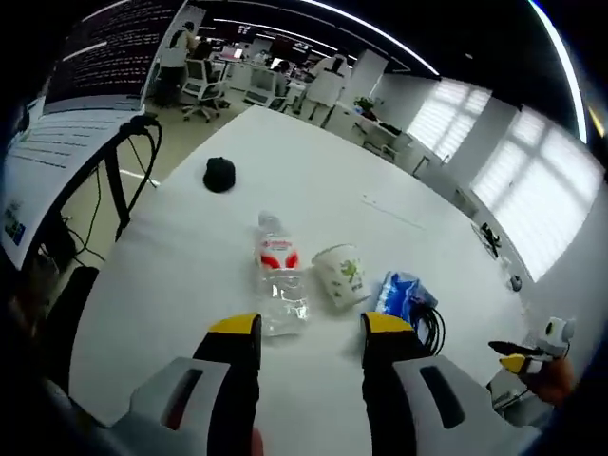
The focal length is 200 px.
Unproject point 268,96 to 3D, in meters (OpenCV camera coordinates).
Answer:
(-0.540, -1.666, 2.140)

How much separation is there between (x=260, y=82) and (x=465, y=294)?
2860 millimetres

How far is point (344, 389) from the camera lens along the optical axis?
190 millimetres

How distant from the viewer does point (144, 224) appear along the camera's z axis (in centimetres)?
22.5

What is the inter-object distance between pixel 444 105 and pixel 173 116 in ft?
16.254

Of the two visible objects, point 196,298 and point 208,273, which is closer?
point 196,298

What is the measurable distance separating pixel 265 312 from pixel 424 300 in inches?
11.89

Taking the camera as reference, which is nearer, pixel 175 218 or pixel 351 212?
pixel 175 218

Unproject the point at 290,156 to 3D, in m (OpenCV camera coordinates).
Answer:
(-0.060, -0.209, 0.568)

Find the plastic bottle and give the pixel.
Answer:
(279, 276)

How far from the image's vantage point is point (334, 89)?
218.8 cm

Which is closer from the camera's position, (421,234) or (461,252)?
(421,234)

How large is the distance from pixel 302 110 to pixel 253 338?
9.695 ft

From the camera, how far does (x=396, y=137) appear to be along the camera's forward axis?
303.1 cm

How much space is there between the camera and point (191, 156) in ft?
1.231

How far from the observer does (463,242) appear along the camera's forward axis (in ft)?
2.626

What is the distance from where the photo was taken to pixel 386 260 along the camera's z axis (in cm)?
40.9

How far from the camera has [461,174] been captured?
8.135 feet
